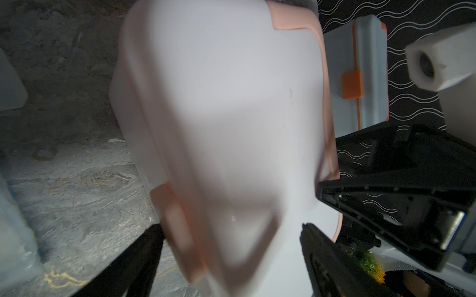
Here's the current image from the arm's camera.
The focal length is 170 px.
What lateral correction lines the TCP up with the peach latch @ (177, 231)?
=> left by 3.0 cm
